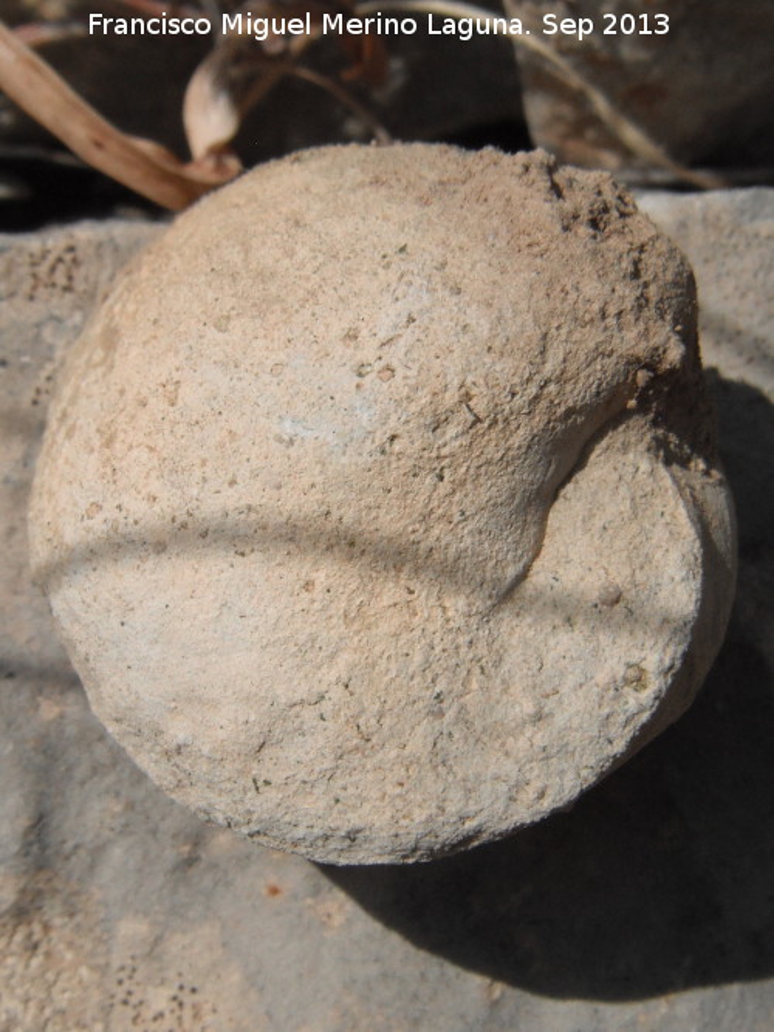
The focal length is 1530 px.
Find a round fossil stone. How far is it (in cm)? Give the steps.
Position in the image: (390, 498)
Opposite edges: (229, 820), (551, 164)
Size in the image = √((551 - 229)² + (820 - 164)²) = 731 px
Actual size ≈ 4.8 cm
Distance = focal length · actual size / size in the image = 1530 · 4.8 / 731 = 10.0 cm
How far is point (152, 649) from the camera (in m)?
0.101
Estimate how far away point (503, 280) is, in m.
0.100
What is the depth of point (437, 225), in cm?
10.1
